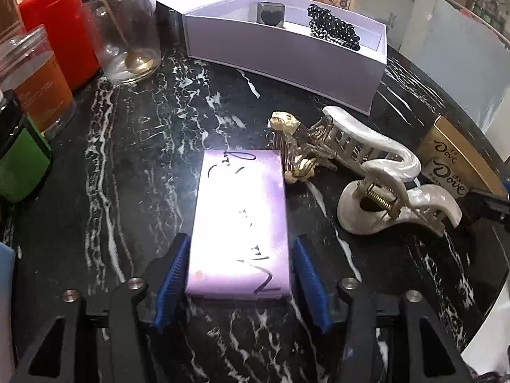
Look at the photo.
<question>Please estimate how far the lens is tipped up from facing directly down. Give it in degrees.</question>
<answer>32</answer>
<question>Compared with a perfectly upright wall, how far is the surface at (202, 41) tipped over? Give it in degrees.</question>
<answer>1</answer>
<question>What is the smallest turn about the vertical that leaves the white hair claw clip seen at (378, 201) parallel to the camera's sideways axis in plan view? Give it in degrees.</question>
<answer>38</answer>
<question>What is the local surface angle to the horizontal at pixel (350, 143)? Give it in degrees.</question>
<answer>76</answer>
